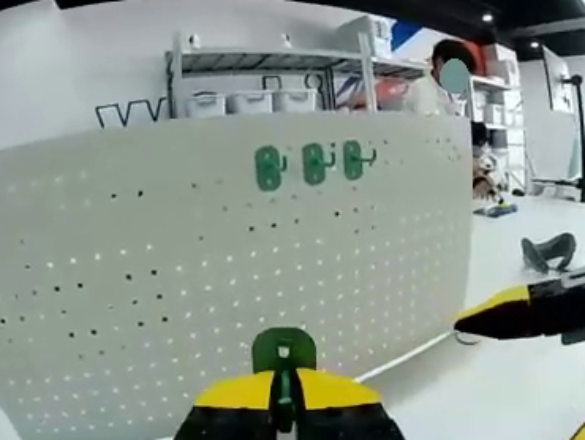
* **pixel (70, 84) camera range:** 2.011 m
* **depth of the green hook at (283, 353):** 0.122 m
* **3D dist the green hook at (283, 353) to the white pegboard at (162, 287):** 0.223 m
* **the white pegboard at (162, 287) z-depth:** 0.306 m
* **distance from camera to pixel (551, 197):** 1.568 m
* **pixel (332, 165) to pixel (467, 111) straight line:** 3.529 m
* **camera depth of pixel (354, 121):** 0.368 m
